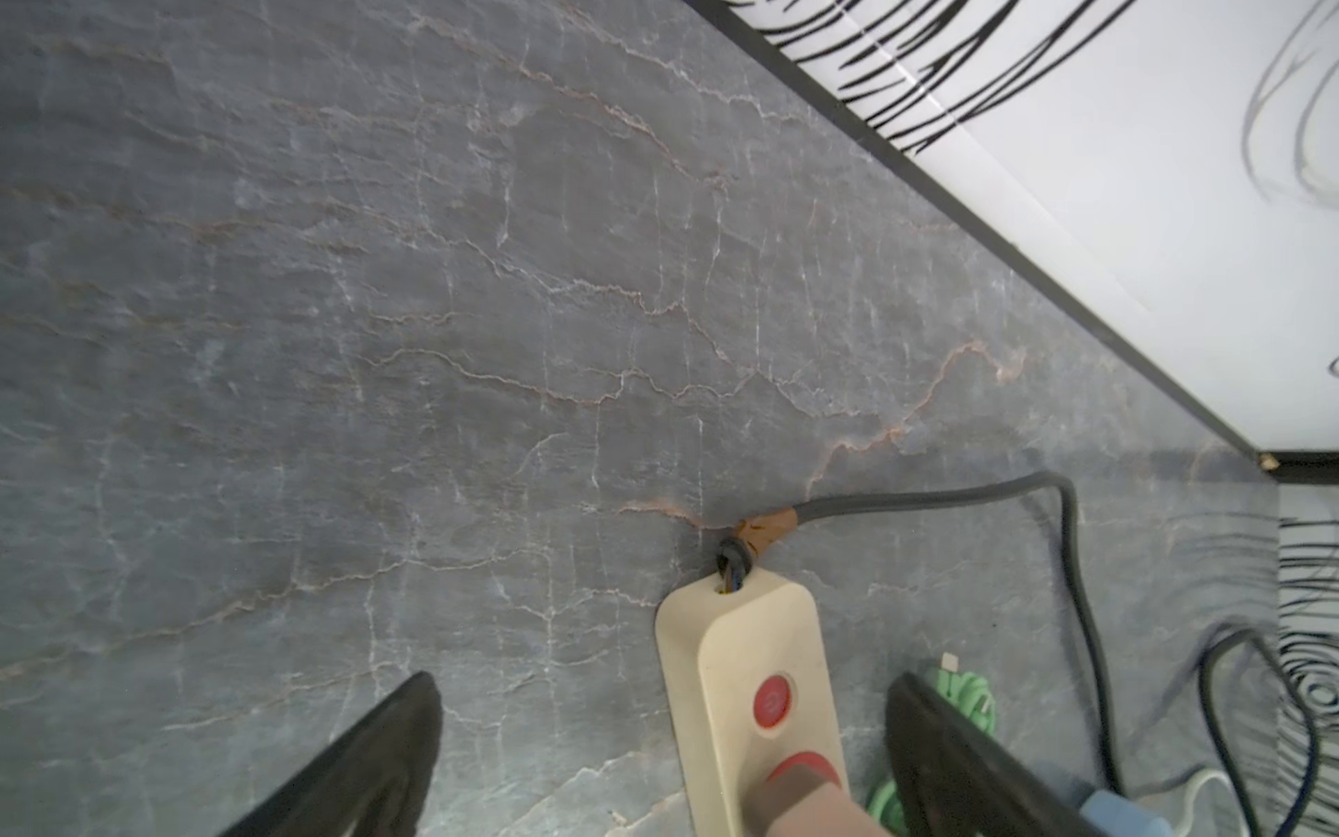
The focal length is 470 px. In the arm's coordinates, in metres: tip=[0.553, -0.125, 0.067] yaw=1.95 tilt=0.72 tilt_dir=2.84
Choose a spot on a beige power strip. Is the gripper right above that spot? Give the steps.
Beige power strip: at (741, 643)
Going straight down, the gripper lands at: (574, 609)
Gap right in the image: about 0.042 m
Gap up in the image: about -0.007 m
Image right, in the arm's axes = (cos(yaw), sin(yaw)) = (cos(1.95), sin(1.95)) = (-0.370, 0.929)
Image up, in the arm's axes = (-sin(yaw), cos(yaw)) = (-0.929, -0.370)
Move = gap right * image right + gap up * image up = 0.042 * (-0.370, 0.929) + (-0.007) * (-0.929, -0.370) = (-0.009, 0.042) m
New position = tip + move = (0.553, -0.125) + (-0.009, 0.042) = (0.544, -0.083) m
Length of the move = sqrt((-0.009)^2 + 0.042^2) = 0.043 m
Lined up (within 0.02 m)? 0.043 >= 0.02, so no
